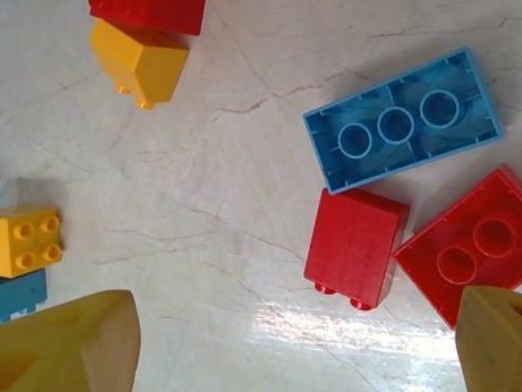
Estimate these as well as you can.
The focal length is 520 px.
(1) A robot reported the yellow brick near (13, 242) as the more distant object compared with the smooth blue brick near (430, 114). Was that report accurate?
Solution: yes
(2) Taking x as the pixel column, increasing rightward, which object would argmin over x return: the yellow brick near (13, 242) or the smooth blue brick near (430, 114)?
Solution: the yellow brick
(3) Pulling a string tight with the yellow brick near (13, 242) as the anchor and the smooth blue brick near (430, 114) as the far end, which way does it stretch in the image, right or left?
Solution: right
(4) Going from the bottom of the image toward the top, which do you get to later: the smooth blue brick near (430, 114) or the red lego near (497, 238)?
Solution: the smooth blue brick
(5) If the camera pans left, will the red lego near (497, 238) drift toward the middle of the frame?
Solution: no
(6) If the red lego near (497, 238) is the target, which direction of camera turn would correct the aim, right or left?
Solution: right
